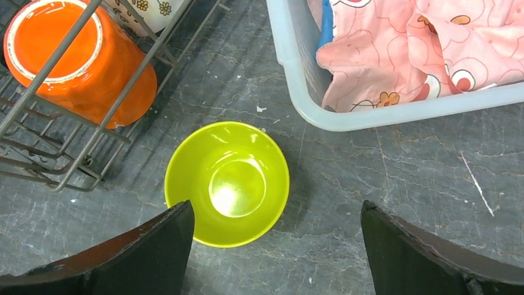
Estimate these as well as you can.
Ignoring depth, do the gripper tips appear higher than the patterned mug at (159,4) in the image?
No
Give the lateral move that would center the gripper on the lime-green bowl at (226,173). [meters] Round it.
Left 0.05 meters
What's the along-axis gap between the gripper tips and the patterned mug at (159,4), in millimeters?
Around 225 millimeters
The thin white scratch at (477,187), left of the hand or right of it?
Right
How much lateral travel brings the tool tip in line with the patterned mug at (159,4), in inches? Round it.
Left 4 inches
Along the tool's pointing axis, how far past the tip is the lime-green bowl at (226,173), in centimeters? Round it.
Around 13 centimeters
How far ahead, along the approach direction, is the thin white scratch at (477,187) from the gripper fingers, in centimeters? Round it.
Around 11 centimeters
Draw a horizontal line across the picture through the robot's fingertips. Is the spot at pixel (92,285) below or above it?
Below
